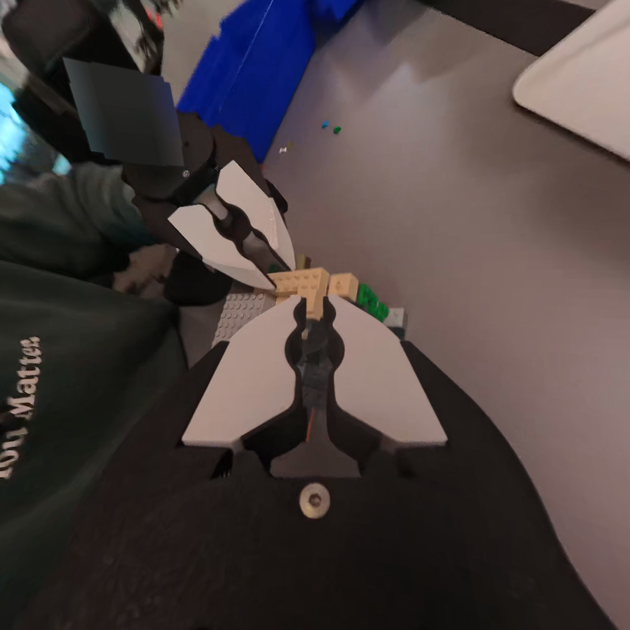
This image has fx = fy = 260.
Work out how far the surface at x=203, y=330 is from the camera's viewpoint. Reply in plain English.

The range from the camera to the surface at x=203, y=330 is 0.403 meters.

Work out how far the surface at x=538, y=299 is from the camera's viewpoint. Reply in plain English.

The range from the camera to the surface at x=538, y=299 is 0.191 meters.

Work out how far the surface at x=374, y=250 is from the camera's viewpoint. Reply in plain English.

The range from the camera to the surface at x=374, y=250 is 0.282 meters.

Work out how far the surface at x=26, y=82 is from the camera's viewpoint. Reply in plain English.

The range from the camera to the surface at x=26, y=82 is 0.968 meters.

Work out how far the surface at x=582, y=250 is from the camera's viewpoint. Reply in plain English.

The range from the camera to the surface at x=582, y=250 is 0.186 meters.

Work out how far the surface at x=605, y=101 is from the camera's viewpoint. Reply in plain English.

The range from the camera to the surface at x=605, y=101 is 0.204 meters.

